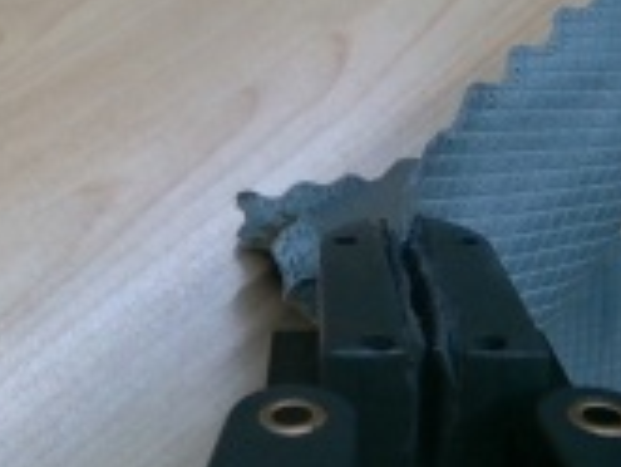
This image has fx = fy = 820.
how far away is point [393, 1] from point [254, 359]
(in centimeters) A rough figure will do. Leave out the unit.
12

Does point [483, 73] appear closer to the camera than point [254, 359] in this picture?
No.

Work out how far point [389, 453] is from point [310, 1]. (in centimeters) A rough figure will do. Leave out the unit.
19

